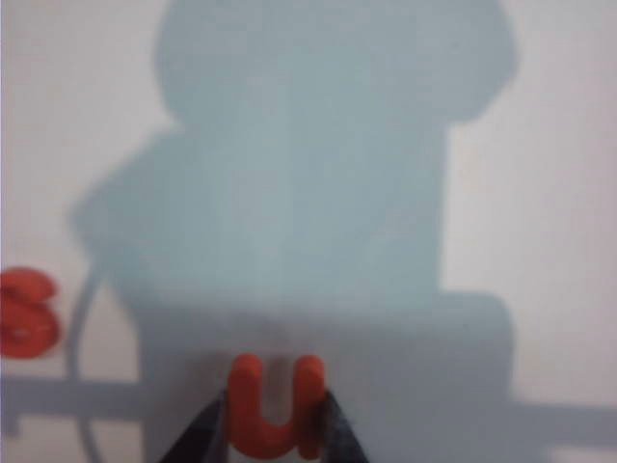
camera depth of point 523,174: 105 millimetres.
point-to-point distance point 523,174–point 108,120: 102 millimetres.
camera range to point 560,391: 113 millimetres.
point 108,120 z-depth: 109 millimetres.
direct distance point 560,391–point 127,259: 117 millimetres.
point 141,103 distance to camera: 108 millimetres.
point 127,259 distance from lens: 115 millimetres.
